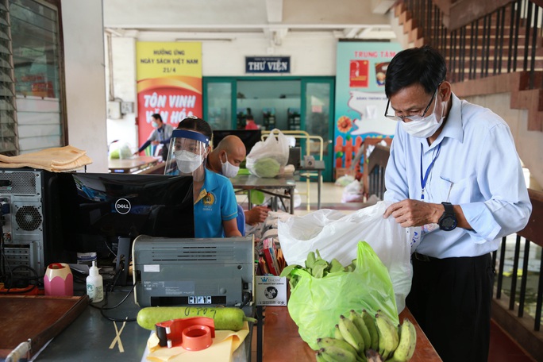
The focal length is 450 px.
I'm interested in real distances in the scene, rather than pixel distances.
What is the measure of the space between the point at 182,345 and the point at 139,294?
0.31 metres

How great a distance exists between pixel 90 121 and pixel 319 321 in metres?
3.17

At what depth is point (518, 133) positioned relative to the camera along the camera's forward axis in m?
3.44

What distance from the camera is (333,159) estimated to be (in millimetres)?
10391

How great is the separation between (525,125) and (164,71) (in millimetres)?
8291

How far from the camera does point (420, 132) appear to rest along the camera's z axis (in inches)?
66.1

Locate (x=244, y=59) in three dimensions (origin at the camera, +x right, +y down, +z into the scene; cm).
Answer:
(-59, -271, 1017)

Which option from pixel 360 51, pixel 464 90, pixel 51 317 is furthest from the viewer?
pixel 360 51

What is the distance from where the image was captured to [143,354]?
1229 mm

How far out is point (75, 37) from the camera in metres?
3.55

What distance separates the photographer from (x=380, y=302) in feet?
4.01

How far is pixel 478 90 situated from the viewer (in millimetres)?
3980

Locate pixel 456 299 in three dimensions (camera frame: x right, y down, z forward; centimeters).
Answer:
(69, 44, 169)

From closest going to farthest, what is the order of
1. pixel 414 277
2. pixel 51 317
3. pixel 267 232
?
pixel 51 317, pixel 414 277, pixel 267 232

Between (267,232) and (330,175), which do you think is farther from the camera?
(330,175)

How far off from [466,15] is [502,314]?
293 centimetres

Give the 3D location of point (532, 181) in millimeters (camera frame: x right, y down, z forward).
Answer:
(4063, 6, 7086)

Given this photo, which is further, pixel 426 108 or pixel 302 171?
pixel 302 171

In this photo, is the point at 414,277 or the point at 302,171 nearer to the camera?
the point at 414,277

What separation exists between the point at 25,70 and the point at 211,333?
2466 mm

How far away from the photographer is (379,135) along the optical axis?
1028 cm

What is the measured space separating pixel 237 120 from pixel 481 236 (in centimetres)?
929

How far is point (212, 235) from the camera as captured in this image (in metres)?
2.26
